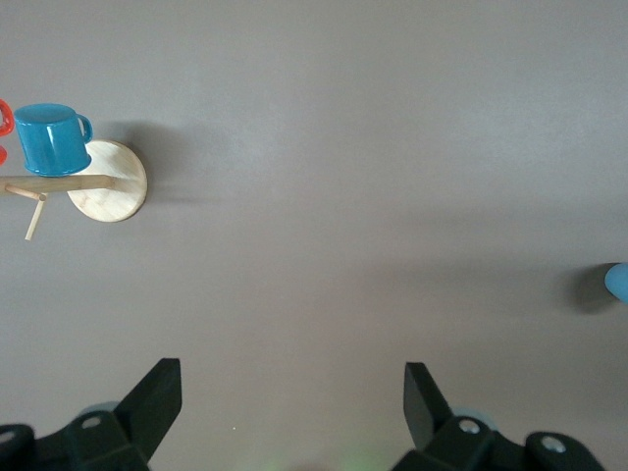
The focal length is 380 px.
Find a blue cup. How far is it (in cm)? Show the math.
Position in the image: (53, 139)
Opposite edges: (52, 104), (52, 176)
Apparent size = 176 - 104 = 72 px
Physical size ~ 9.0 cm
Depth = focal length * physical size / apparent size = 380 * 9.0 / 72 = 47.5 cm
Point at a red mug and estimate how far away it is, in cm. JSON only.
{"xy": [5, 128], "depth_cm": 39.0}
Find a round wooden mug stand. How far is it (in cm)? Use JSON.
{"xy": [108, 191], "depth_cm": 60.6}
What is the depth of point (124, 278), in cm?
64.5
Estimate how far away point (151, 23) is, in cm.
57.2
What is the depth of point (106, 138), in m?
0.60
